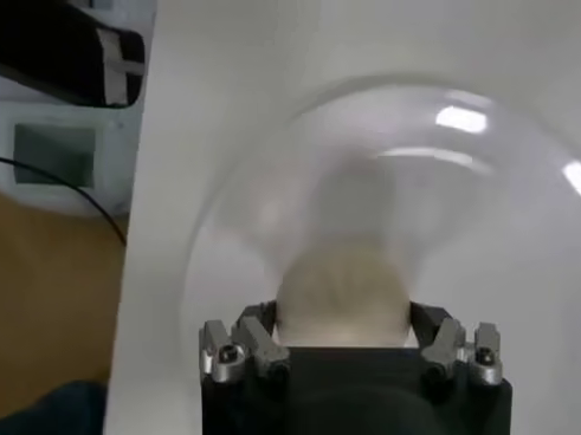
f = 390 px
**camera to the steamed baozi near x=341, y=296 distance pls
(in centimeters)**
22.9 cm

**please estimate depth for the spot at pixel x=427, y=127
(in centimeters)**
27.6 cm

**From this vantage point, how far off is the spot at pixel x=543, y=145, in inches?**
10.4 in

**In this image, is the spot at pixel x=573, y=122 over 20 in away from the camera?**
no

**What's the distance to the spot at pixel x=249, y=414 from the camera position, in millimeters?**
128 mm

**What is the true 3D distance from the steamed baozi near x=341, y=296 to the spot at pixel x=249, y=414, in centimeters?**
11.2 cm

